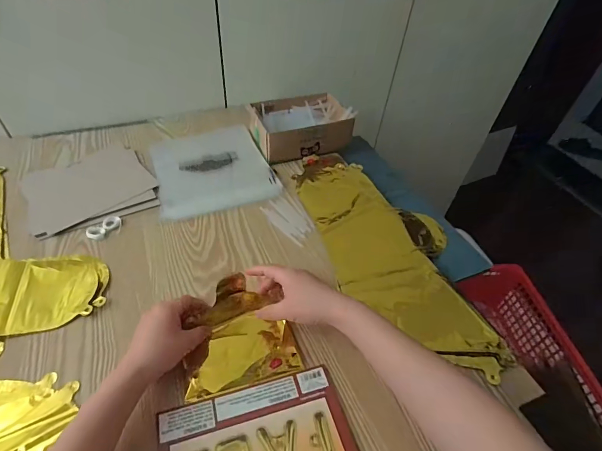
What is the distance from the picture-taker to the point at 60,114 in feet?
2.311

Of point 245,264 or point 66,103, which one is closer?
point 245,264

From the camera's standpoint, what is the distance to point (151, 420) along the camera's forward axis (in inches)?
13.83

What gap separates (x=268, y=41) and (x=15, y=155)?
0.566 meters

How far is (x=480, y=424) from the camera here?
0.929 feet

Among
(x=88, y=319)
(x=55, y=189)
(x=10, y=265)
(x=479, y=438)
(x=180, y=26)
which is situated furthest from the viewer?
(x=180, y=26)

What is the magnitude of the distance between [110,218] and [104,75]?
0.381 m

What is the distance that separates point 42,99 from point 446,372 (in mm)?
843

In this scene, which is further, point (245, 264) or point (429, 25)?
point (429, 25)

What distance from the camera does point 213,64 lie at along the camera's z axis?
771 millimetres

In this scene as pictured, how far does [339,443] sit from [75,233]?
1.554ft

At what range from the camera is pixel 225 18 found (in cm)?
71.4

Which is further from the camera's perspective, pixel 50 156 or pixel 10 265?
pixel 50 156

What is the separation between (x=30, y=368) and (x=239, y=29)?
708mm

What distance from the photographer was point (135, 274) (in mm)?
478

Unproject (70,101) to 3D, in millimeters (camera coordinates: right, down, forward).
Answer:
(-496, -267, 706)

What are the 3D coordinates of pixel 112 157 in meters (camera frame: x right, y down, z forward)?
(-0.367, -0.133, 0.644)

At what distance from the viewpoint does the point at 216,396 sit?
37.7cm

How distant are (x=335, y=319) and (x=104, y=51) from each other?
712 mm

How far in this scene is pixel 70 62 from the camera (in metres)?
0.665

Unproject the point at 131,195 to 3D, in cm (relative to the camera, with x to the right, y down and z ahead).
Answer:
(-29.7, -5.3, 58.2)

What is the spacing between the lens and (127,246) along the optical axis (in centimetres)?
50.9

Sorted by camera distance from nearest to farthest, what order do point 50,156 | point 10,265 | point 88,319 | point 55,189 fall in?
point 88,319
point 10,265
point 55,189
point 50,156
